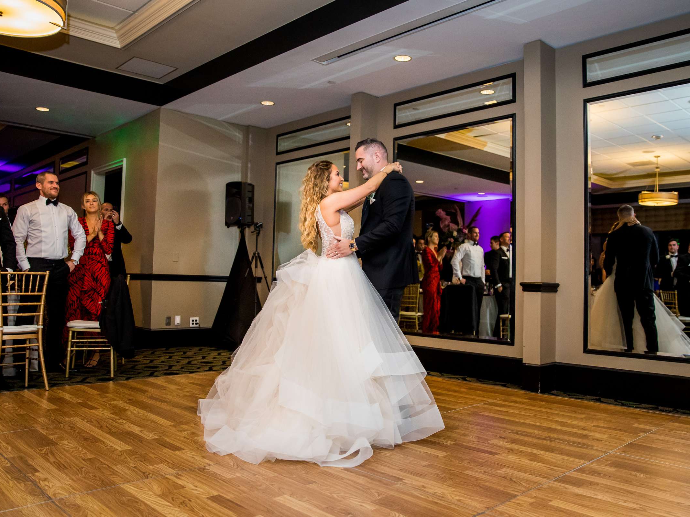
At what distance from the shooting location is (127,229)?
759cm

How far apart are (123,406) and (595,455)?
2973mm

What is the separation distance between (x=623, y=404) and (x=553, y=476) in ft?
7.12

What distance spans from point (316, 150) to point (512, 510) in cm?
571

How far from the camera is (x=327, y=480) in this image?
2.40 metres

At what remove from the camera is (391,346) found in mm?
3010

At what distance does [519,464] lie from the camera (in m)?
2.73

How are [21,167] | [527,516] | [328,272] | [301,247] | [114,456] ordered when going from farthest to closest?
1. [21,167]
2. [301,247]
3. [328,272]
4. [114,456]
5. [527,516]

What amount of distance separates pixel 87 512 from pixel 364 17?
4049 millimetres

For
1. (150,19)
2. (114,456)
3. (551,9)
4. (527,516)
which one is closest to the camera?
(527,516)

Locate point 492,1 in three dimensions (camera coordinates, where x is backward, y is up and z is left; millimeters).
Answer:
(-4154, 1958, -1122)

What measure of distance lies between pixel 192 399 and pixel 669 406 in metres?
3.65

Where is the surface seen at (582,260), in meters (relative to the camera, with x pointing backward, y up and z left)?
(-4.79, -0.02, -2.07)

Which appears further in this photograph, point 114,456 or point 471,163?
point 471,163

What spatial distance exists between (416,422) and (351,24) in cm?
333

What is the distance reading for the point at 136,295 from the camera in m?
7.24

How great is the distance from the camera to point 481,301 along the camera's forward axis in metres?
5.45

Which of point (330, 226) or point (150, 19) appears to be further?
point (150, 19)

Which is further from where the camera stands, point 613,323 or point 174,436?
point 613,323

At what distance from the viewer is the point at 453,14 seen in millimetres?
4361

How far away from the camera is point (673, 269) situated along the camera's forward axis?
431 cm

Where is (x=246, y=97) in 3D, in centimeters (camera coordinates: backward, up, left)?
(-657, 198, 121)

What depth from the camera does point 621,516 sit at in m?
2.12
